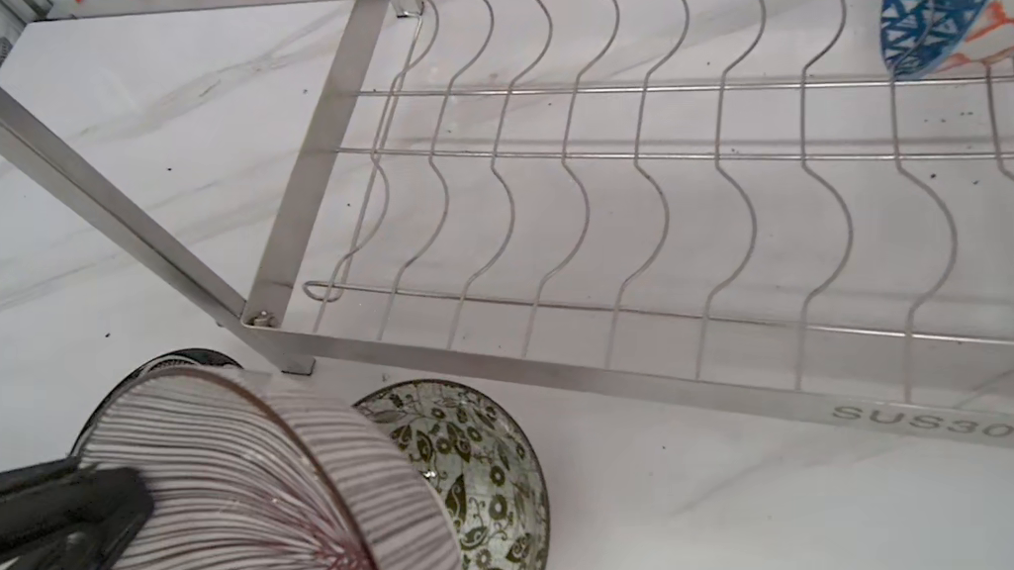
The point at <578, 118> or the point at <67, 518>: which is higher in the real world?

The one that's higher is the point at <67, 518>.

